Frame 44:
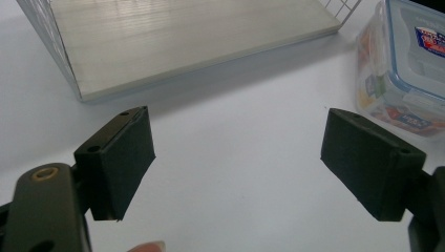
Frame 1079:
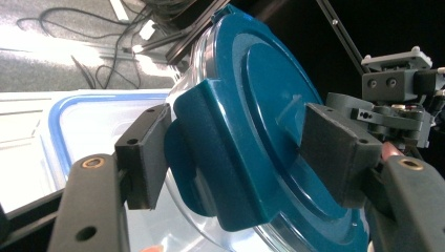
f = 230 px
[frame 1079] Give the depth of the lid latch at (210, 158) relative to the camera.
9 cm
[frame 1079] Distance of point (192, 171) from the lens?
9 cm
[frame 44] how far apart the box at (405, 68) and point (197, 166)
25 cm
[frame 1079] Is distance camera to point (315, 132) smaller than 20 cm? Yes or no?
Yes
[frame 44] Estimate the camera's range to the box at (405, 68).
25 cm
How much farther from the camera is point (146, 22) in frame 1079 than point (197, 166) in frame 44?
155 cm
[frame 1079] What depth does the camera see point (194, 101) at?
8 cm
